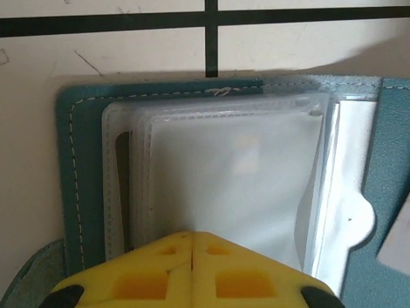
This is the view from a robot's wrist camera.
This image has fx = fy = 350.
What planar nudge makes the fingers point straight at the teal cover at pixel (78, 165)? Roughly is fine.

Left: 3 centimeters; up: 3 centimeters.

